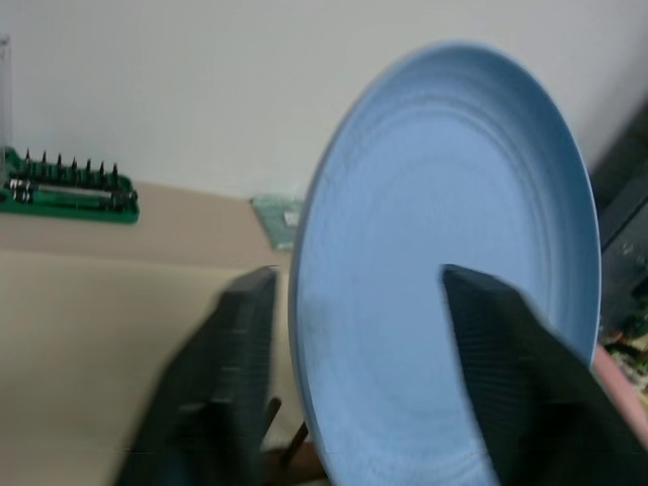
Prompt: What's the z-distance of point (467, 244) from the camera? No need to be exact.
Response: Roughly 19 cm

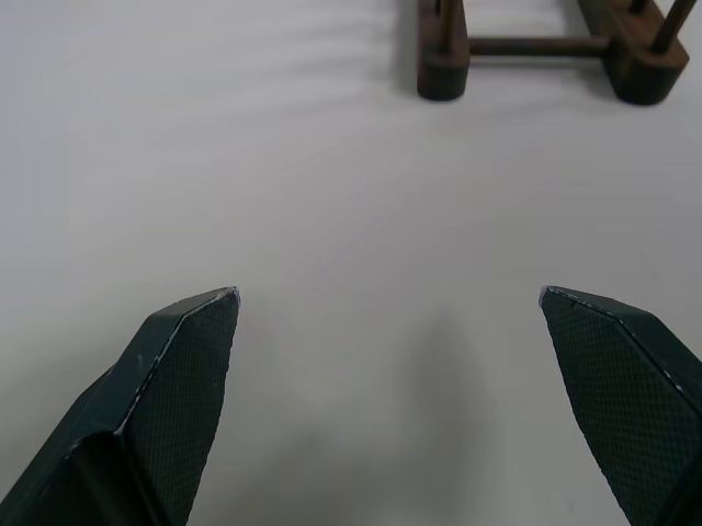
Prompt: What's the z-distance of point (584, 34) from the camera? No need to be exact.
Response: Roughly 22 cm

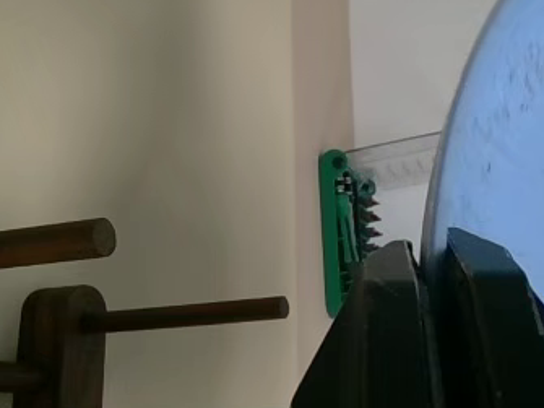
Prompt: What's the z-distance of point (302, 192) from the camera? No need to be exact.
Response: Roughly 50 cm

